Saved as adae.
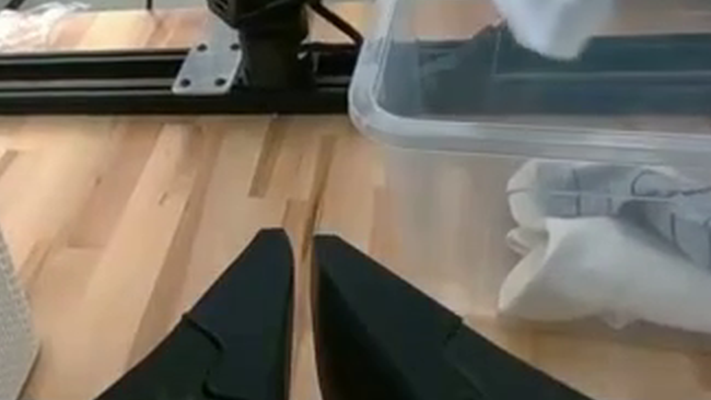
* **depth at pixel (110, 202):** 50cm.
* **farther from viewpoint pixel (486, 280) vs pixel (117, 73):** Pixel (117, 73).
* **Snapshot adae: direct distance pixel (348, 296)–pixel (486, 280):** 32cm.
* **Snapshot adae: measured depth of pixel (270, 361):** 7cm.
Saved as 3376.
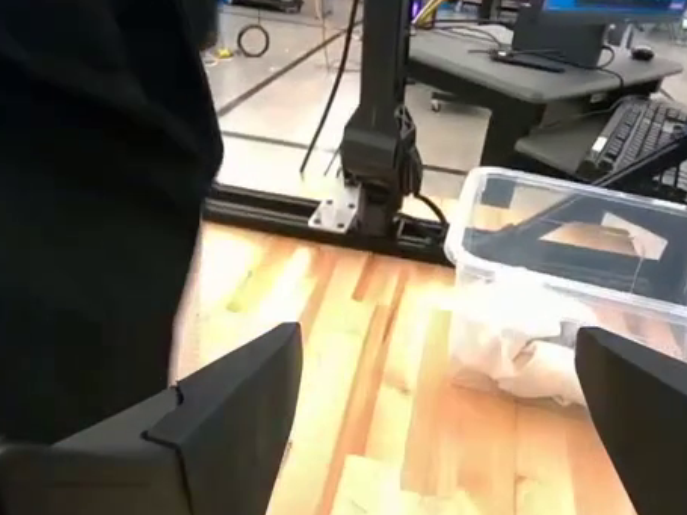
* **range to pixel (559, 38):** 87cm.
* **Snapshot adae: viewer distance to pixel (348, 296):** 8cm.
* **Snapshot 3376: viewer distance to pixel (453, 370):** 45cm.
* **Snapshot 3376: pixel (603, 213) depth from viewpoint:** 47cm.
